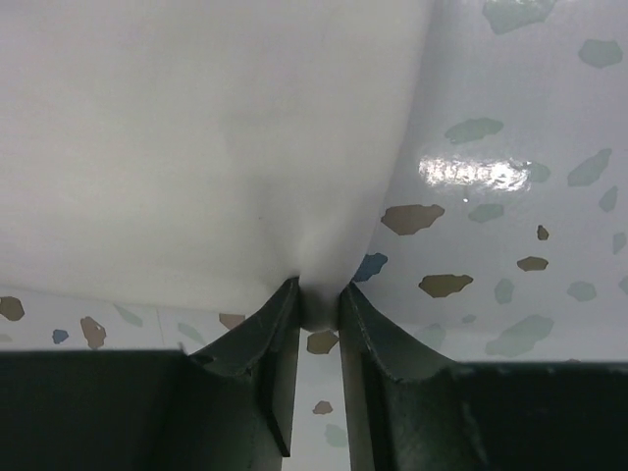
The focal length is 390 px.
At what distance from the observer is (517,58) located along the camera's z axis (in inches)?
4.27

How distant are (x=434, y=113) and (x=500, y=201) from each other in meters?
0.04

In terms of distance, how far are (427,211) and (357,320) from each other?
5.0cm

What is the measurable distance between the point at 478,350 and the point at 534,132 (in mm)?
89

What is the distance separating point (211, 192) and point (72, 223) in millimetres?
60

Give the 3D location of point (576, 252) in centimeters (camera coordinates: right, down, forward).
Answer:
(8.9, 0.4, 13.4)

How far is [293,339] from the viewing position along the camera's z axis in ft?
0.47

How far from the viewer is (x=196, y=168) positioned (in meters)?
0.14

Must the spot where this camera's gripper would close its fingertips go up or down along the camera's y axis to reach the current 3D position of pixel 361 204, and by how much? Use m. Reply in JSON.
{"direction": "up", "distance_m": 0.031}

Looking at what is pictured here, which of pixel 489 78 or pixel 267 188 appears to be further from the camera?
pixel 267 188

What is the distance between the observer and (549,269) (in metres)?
0.14

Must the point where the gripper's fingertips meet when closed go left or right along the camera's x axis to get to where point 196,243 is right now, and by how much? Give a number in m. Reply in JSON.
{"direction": "left", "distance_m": 0.046}

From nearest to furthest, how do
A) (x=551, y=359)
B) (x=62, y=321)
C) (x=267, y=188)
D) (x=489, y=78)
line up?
(x=489, y=78), (x=267, y=188), (x=551, y=359), (x=62, y=321)

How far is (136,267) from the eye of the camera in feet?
0.51

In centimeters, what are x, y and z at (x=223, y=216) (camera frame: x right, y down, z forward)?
(-3.6, -0.9, 14.2)

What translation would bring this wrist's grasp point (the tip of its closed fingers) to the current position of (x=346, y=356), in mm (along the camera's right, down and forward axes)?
(11, 24, -9)

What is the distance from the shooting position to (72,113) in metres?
0.13

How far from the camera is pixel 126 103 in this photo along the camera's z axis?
0.415 ft

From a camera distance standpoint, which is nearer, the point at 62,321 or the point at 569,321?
the point at 569,321

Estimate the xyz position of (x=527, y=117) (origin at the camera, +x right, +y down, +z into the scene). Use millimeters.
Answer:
(62, -38, 115)

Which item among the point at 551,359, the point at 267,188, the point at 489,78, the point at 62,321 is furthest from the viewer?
the point at 62,321

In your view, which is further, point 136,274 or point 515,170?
point 136,274

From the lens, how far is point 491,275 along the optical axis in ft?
0.47

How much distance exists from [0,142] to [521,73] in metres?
0.17

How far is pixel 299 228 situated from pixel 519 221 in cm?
7.6

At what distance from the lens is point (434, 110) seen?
11.7 centimetres

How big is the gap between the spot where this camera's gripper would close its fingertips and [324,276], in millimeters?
6
